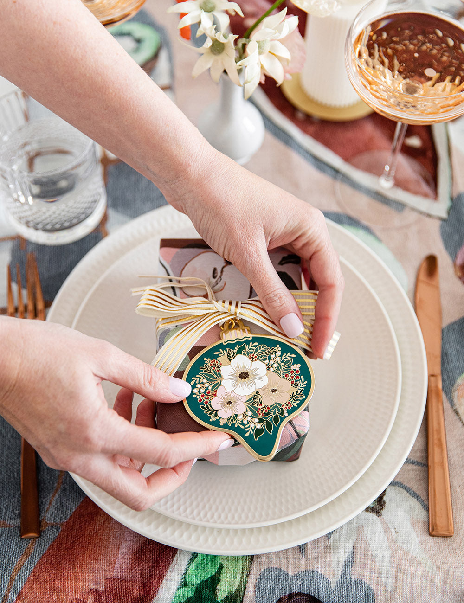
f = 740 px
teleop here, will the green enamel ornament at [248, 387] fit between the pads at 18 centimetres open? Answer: yes
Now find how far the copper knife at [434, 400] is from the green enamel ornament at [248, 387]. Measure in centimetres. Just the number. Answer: 14.8
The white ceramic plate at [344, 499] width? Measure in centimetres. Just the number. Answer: 26.1
